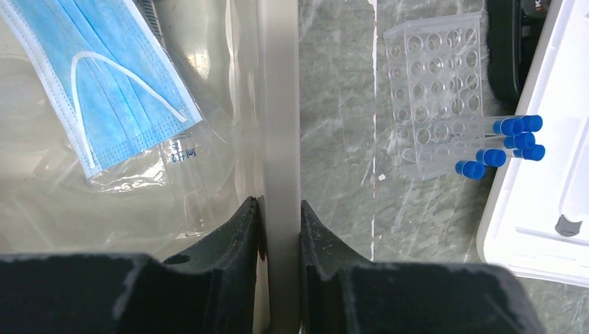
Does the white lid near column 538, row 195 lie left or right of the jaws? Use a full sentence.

To grasp the white lid near column 538, row 195, the jaws have to slide right.

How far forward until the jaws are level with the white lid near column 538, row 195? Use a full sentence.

Projected onto the approach axis, the distance from the fingertips to the white lid near column 538, row 195 comes to 9.8 centimeters.

